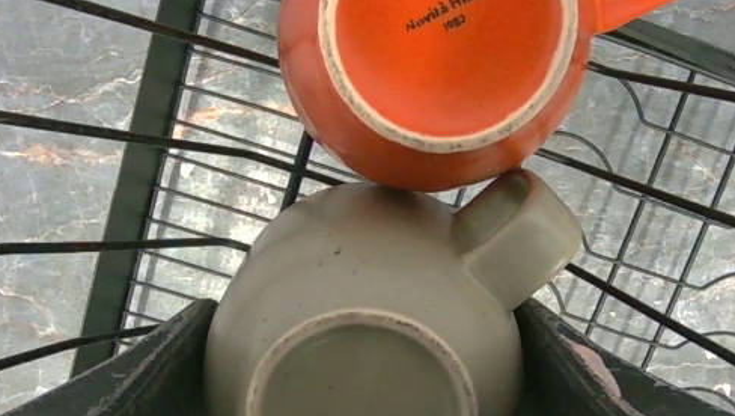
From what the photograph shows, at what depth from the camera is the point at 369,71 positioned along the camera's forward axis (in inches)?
3.88

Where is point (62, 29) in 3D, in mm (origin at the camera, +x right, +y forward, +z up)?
(-159, 343, 93)

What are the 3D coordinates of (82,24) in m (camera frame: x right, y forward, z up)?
(-0.149, 0.342, 0.095)

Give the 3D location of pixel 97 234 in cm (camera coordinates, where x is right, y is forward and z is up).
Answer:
(-15.1, 36.3, -1.5)

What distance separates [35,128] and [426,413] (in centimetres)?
31.2

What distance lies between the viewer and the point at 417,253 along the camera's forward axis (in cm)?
11.4

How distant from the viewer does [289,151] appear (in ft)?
1.16

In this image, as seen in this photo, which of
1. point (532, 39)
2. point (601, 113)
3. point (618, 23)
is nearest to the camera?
point (532, 39)

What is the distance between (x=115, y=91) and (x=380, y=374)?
0.29m

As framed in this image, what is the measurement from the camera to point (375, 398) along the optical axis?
105 millimetres

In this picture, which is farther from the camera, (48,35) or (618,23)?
(48,35)

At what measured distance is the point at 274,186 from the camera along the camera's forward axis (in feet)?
1.16

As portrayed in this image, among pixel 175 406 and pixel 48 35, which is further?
pixel 48 35

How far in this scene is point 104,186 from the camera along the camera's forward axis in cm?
35.8

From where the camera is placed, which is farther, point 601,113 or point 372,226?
point 601,113

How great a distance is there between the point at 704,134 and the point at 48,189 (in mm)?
347

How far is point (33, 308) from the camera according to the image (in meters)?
0.37

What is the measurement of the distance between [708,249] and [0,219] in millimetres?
383

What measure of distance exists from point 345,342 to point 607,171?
261 millimetres

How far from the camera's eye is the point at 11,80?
34.8 cm

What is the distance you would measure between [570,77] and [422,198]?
0.144 feet

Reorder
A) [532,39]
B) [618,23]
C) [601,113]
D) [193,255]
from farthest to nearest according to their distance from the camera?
[193,255], [601,113], [618,23], [532,39]

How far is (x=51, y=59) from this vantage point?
346 mm
